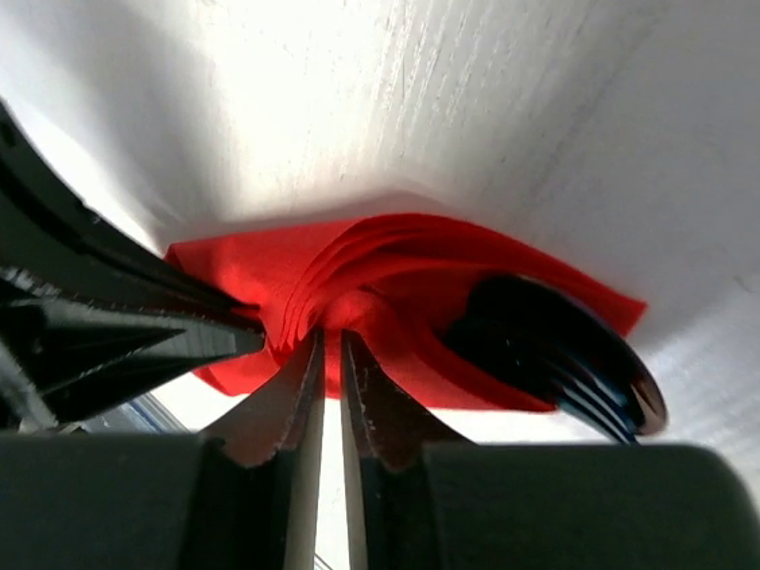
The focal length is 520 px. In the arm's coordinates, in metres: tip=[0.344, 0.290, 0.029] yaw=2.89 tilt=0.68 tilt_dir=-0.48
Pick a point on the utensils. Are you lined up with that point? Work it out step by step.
Utensils: pixel (562, 351)
Where the gripper would land, going straight down: (342, 320)
Gap right in the picture ≈ 0.057 m
Gap up in the picture ≈ 0.027 m (as if seen from straight overhead; perspective puts the point's pixel below the landing spot)
Picture right, in the arm's axes = (cos(yaw), sin(yaw)) = (cos(2.89), sin(2.89)) = (-0.969, 0.249)
Picture up, in the arm's axes = (-sin(yaw), cos(yaw)) = (-0.249, -0.969)
Move = gap right * picture right + gap up * picture up = 0.057 * (-0.969, 0.249) + 0.027 * (-0.249, -0.969) = (-0.062, -0.012) m
Goal = tip + move = (0.344, 0.290) + (-0.062, -0.012) = (0.282, 0.278) m
Length of the move = sqrt((-0.062)^2 + (-0.012)^2) = 0.063 m
Lined up (within 0.02 m)? 0.063 >= 0.02, so no
